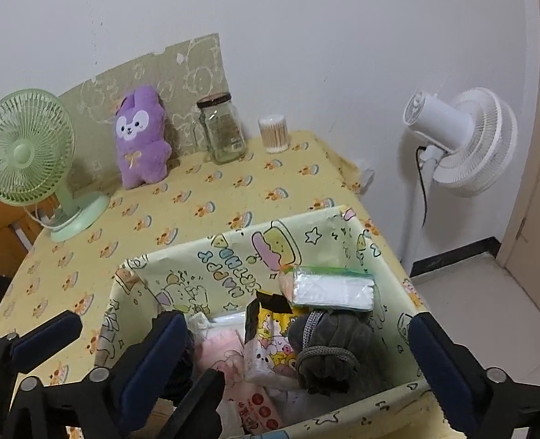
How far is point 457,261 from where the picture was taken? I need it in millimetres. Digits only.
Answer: 1095
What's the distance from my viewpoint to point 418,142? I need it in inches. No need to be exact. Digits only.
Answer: 29
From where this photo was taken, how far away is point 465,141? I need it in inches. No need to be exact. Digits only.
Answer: 20
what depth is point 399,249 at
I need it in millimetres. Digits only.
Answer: 972
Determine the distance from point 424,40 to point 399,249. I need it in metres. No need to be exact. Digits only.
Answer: 0.72
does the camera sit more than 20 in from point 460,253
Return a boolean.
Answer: True
